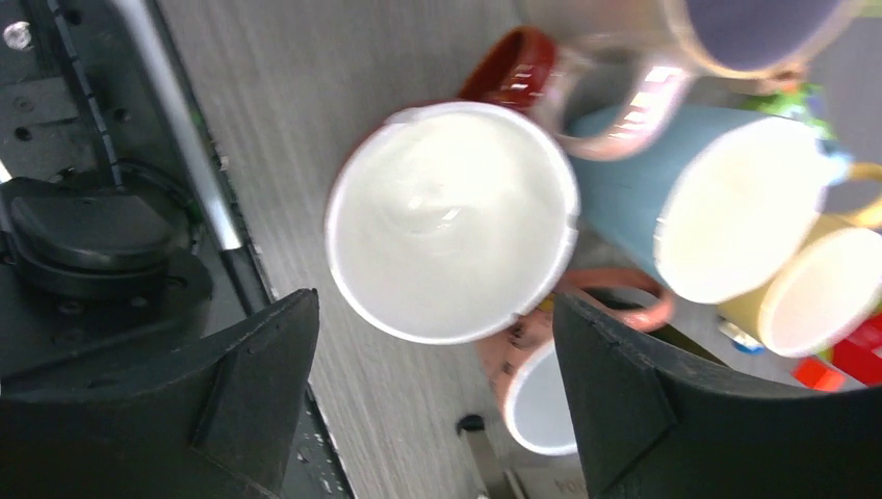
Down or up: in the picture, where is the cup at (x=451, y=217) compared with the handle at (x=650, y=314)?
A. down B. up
B. up
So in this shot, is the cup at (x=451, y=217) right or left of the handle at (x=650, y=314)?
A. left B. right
A. left
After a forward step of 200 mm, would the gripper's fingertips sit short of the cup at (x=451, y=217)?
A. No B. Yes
A. No
